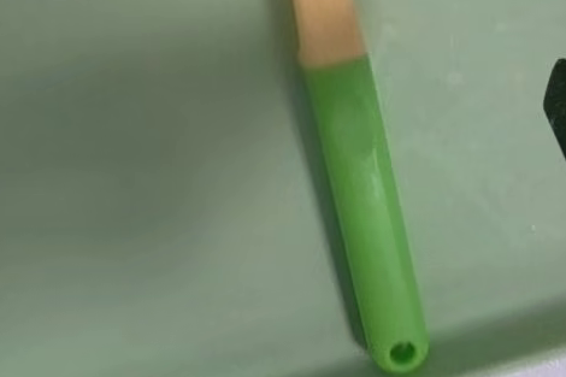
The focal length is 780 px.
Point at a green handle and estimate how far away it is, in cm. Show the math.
Pixel: (340, 86)
Edge pixels: (339, 224), (400, 211)
Size in the image = √((400 - 339)² + (224 - 211)²) = 62 px
True size ≈ 1.4 cm
Distance from the camera = focal length × true size / size in the image = 780 × 1.4 / 62 = 17.6 cm
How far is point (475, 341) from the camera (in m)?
0.188
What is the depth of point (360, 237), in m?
0.174
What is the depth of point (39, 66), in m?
0.177
